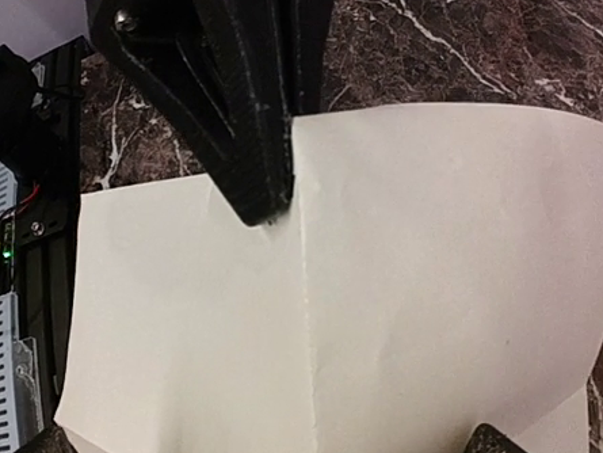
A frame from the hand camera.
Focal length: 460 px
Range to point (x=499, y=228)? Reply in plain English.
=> I'd say 10.7 cm.
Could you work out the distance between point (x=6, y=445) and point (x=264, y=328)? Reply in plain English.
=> My estimate is 37.2 cm.
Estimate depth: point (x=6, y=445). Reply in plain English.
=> Looks like 31.7 cm.
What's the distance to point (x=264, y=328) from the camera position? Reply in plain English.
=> Its depth is about 9.8 cm.
